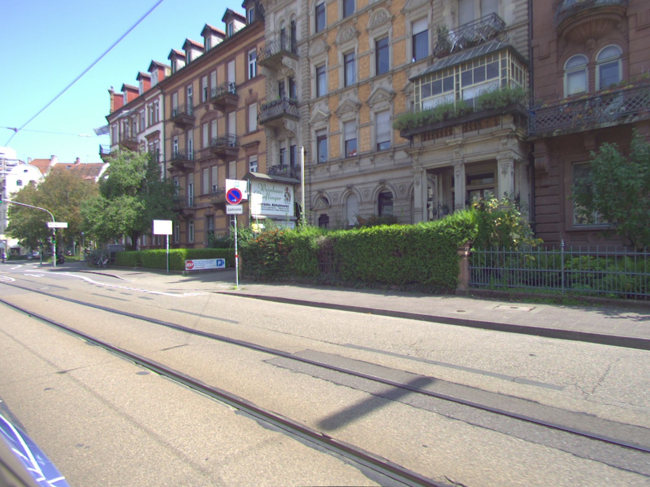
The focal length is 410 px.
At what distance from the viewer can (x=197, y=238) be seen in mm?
33107

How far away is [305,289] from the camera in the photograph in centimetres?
1430

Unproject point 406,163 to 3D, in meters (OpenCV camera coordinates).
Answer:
(3.86, -3.67, 18.93)

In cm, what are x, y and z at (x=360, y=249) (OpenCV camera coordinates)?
(115, 20, 1310)

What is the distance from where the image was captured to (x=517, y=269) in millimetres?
11630

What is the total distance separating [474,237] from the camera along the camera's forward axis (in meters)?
10.6

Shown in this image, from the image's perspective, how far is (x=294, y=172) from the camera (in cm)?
2425

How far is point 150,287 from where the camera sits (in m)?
18.3

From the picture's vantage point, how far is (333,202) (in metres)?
22.4

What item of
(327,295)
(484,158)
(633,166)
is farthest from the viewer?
(484,158)

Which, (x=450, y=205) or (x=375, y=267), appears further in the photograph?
(x=450, y=205)

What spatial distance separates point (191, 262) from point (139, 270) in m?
8.19

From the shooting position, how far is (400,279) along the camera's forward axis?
12119mm

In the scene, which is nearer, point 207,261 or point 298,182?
point 298,182

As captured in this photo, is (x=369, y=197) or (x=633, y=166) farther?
(x=369, y=197)

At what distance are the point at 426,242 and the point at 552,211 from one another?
6424mm

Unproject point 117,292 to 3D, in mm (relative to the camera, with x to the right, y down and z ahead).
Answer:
(-8056, 1851, 16177)

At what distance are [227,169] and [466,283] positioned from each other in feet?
76.5

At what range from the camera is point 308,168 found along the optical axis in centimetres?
2361

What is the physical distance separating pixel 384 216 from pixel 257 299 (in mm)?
8548

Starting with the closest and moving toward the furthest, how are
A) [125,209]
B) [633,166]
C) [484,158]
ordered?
1. [633,166]
2. [484,158]
3. [125,209]

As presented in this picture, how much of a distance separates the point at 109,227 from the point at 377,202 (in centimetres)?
2002

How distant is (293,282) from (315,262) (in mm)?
1308
